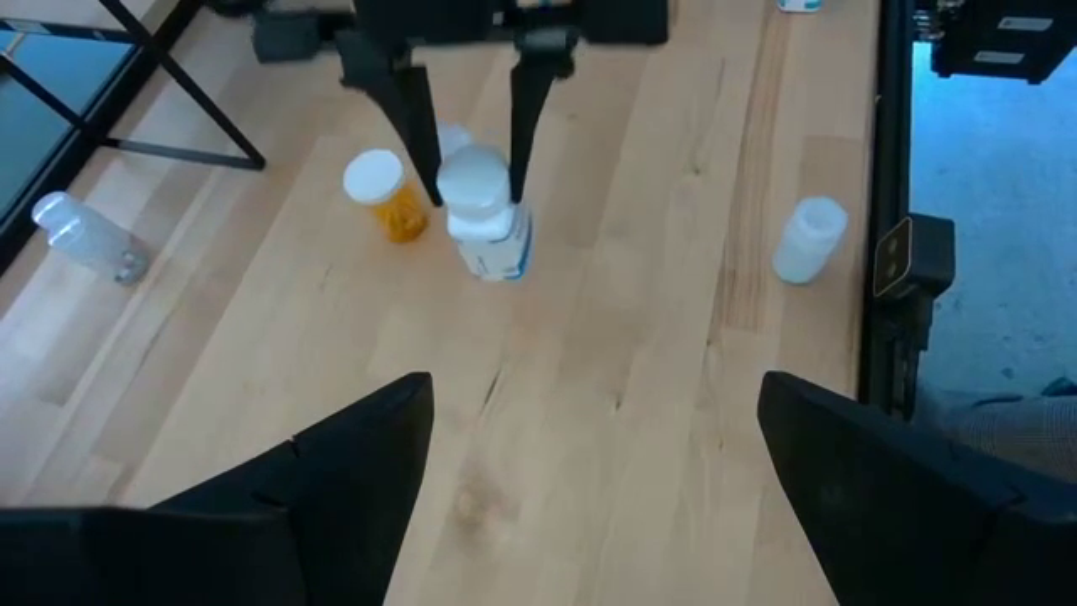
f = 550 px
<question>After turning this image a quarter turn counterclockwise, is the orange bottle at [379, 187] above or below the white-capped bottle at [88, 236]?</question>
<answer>above</answer>
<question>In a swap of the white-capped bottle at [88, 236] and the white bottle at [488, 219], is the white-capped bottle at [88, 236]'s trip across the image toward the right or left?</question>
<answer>right</answer>
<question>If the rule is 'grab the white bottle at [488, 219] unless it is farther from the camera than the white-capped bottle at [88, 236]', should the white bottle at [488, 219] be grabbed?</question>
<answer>yes</answer>
